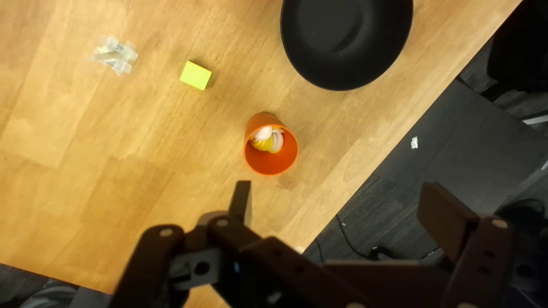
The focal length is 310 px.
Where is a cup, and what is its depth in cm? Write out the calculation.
Pixel: (274, 164)
Edges: (247, 163), (286, 127)
Apparent span = sqrt((286 - 247)^2 + (163 - 127)^2) = 53 px
Physical span ≈ 8.2 cm
Distance = focal length * physical span / apparent span = 310 * 8.2 / 53 = 48.0 cm
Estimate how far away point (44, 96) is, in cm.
42.9
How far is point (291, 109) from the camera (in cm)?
49.7
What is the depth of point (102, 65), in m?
0.424
